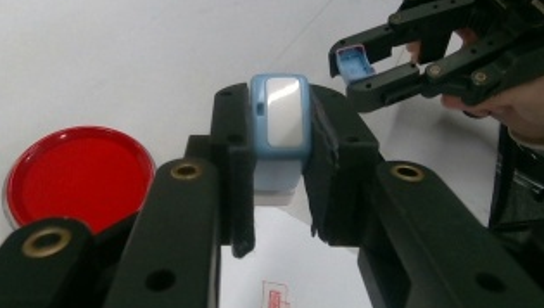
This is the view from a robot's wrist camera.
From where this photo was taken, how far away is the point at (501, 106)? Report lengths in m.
0.236 metres
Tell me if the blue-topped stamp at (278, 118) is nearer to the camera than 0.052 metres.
nope
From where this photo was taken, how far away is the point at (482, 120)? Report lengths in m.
0.345 metres
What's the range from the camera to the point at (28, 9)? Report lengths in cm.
28.7 centimetres
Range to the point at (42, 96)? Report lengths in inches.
9.6 inches
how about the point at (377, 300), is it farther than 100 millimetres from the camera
nope
